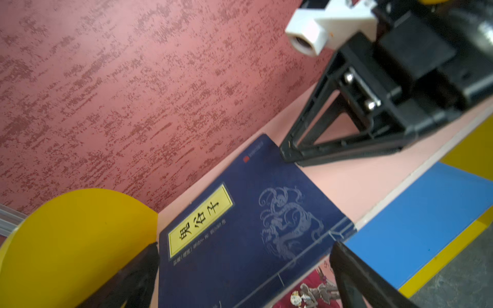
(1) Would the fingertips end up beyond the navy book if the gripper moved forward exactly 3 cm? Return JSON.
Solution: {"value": false}
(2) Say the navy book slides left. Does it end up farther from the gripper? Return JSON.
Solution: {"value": false}
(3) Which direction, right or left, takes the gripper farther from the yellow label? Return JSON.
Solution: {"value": "right"}
